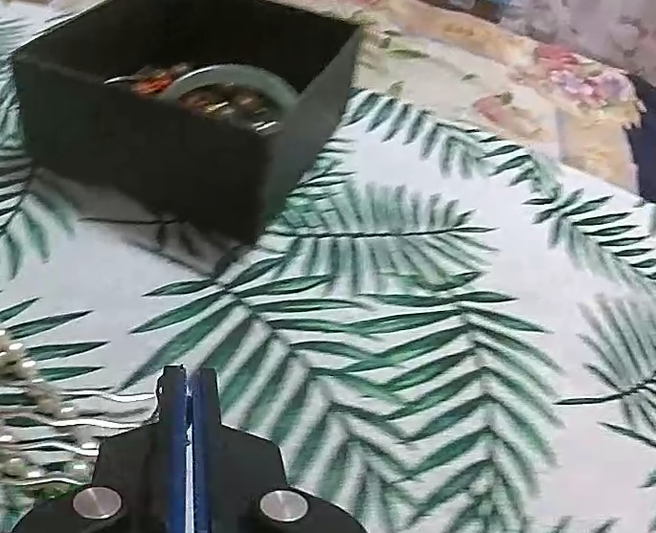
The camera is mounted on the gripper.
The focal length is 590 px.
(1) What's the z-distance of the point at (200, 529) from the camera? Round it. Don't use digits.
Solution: Three inches
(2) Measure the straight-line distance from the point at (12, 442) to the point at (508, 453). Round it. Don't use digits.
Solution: Seven inches
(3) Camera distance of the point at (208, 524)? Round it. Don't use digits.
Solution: Three inches
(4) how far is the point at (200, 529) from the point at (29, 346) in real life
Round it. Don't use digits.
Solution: Five inches
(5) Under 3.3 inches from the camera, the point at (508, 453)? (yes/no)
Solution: No
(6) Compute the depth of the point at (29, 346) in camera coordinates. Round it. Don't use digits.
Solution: Seven inches
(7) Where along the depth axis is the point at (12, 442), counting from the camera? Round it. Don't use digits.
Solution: Six inches
